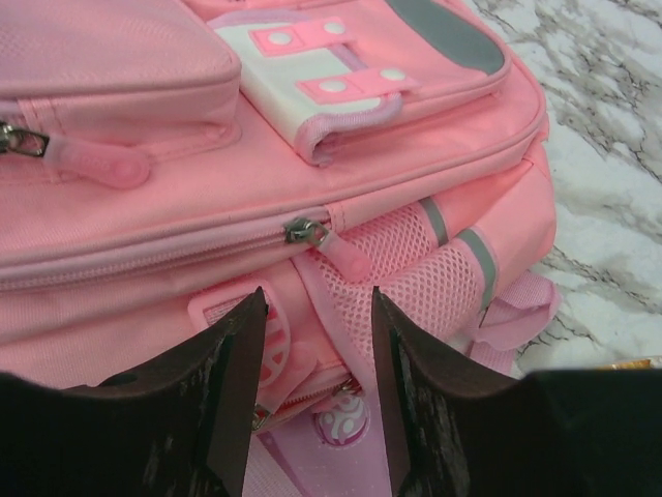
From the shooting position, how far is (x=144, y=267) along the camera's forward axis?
13.1cm

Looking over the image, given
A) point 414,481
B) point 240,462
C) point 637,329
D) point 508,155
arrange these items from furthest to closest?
1. point 637,329
2. point 508,155
3. point 240,462
4. point 414,481

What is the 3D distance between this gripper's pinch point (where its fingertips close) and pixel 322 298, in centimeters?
1.8

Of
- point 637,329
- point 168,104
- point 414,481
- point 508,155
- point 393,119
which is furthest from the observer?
point 637,329

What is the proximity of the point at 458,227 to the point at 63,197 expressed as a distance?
0.166 m

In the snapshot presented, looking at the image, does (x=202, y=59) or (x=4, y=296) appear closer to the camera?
(x=4, y=296)

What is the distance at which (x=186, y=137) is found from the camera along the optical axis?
0.492ft

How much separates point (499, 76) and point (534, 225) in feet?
0.276

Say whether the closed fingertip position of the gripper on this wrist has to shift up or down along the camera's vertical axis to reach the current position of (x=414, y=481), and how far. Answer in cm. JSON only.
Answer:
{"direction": "down", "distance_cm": 2.4}

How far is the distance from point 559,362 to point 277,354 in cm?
20.0

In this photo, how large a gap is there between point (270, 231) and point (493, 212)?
0.120m

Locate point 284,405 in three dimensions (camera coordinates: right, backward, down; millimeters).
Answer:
(-21, -174, 67)

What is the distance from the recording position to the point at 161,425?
6.2 cm

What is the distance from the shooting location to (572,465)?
3.1cm

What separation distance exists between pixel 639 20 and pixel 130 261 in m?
0.463

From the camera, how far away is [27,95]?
111mm

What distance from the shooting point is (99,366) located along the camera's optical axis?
13.3 cm

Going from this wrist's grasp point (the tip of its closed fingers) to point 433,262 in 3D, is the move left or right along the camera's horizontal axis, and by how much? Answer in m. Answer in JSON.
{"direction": "right", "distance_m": 0.052}

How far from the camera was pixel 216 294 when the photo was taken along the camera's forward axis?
147 mm

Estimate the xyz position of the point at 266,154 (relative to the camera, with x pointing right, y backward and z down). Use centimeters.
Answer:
(-2.7, -16.4, -3.9)

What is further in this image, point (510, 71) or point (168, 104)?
point (510, 71)

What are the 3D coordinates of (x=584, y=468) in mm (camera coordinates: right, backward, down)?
(19, -30, 16)

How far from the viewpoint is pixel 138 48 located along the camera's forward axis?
13.5 centimetres

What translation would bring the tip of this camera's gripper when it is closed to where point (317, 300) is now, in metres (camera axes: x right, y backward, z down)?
(-0.001, -0.017, 0.001)

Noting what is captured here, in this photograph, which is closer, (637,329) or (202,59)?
(202,59)

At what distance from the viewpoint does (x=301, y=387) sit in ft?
0.552

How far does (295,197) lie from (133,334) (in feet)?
0.249
